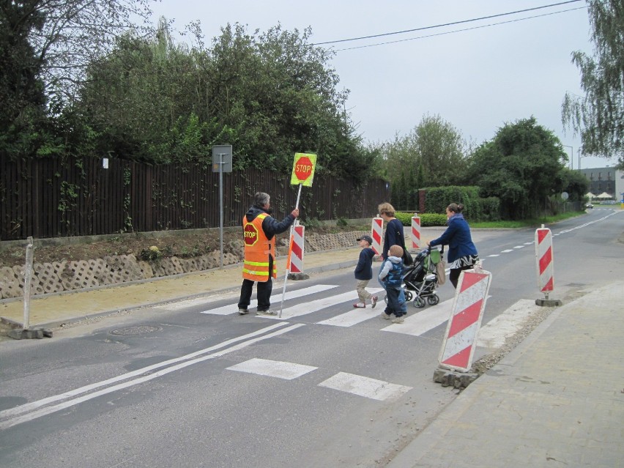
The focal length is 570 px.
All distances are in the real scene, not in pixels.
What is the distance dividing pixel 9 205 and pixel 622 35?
27.4m

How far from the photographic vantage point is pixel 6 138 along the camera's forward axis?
11586 millimetres

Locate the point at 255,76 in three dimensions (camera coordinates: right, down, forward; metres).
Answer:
(-2.18, -6.06, 22.06)

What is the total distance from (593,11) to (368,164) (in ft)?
45.3

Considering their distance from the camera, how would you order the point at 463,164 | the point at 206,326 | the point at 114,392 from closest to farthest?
1. the point at 114,392
2. the point at 206,326
3. the point at 463,164

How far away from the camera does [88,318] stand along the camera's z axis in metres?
9.31

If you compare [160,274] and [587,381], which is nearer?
[587,381]

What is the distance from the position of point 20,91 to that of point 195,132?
5903mm

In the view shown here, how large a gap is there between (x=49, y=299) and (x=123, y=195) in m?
4.39

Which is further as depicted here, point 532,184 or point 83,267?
point 532,184

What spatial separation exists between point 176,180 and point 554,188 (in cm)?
4100

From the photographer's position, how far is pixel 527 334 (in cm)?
813

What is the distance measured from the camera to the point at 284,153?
2208cm

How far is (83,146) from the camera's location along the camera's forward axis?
13359 mm

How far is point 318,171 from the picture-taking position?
24.3 m

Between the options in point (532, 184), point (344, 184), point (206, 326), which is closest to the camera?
point (206, 326)

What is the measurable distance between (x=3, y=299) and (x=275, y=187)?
11590 mm

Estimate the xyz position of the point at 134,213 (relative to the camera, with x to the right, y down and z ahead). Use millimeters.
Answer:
(-4540, -524, 14656)

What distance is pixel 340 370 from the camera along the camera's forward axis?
20.7 ft

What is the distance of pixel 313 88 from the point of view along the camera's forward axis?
2950cm

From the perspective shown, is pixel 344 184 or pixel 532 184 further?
pixel 532 184

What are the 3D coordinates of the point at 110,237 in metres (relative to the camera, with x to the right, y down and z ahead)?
(-4.88, 0.09, 13.91)

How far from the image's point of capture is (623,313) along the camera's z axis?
9133 mm
